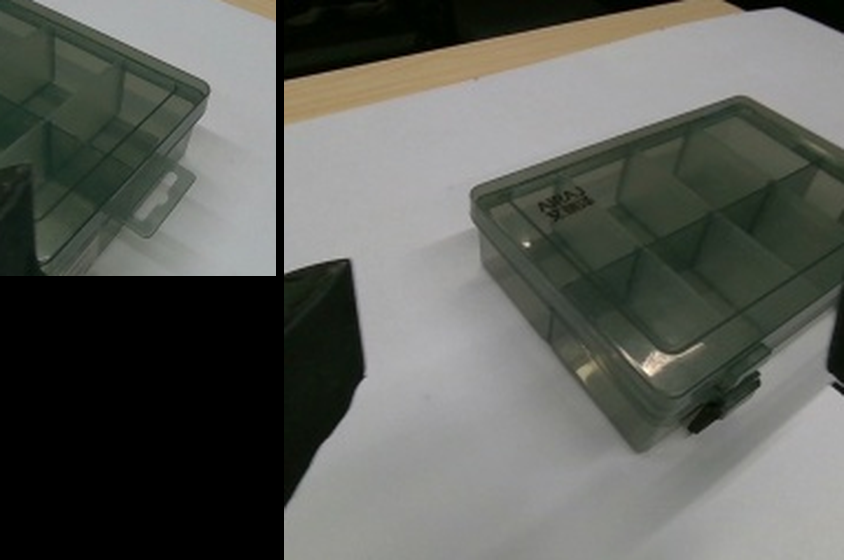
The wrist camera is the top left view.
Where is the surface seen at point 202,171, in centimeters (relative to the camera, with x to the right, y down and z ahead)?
(3.5, 1.8, 26.0)

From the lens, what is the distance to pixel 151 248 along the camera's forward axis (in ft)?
0.725

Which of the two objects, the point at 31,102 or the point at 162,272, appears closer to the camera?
the point at 162,272

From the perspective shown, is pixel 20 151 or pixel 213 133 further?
pixel 213 133

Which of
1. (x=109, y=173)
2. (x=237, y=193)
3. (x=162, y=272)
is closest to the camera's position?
(x=109, y=173)

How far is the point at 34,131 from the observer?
8.21 inches

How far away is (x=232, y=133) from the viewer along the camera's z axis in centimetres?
28.5

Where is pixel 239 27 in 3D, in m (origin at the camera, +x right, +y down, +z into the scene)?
(0.078, -0.084, 0.372)

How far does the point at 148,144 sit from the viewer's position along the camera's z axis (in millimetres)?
209

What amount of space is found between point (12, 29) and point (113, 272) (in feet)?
0.537

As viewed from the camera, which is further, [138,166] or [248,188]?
[248,188]

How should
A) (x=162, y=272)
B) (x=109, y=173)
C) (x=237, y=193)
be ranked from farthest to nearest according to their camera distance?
1. (x=237, y=193)
2. (x=162, y=272)
3. (x=109, y=173)

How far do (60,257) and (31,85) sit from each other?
0.461 feet

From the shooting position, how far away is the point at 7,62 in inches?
10.00

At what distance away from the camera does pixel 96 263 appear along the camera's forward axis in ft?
0.696

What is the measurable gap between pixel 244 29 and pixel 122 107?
14.3 centimetres

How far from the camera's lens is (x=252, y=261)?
222 millimetres

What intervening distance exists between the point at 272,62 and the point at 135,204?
7.58 inches

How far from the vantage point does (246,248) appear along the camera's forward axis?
227 millimetres

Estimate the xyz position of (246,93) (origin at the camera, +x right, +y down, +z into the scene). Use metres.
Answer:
(0.070, -0.028, 0.314)

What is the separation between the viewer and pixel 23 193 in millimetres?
87

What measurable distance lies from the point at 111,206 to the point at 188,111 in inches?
2.66

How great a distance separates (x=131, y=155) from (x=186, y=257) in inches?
2.25
